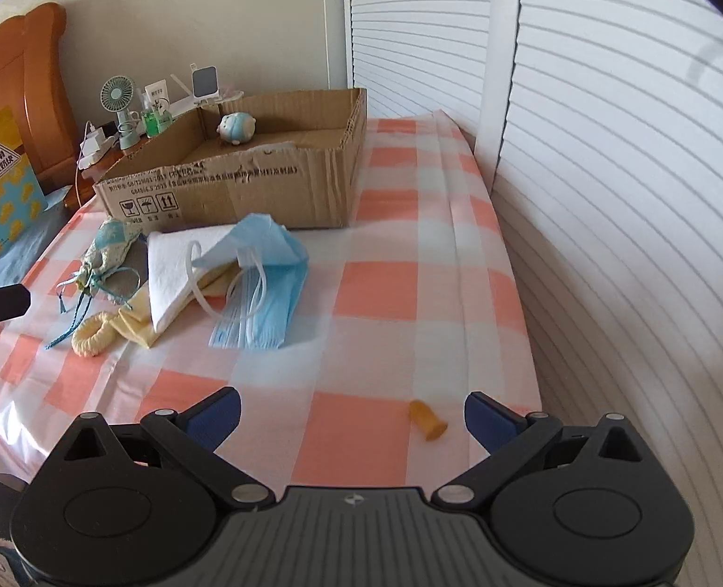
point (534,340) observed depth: 41.9 cm.
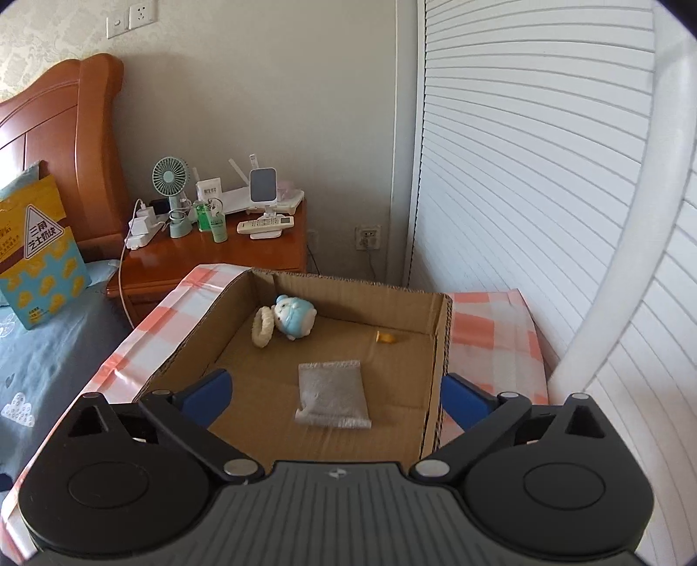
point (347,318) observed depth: 40.9 cm.
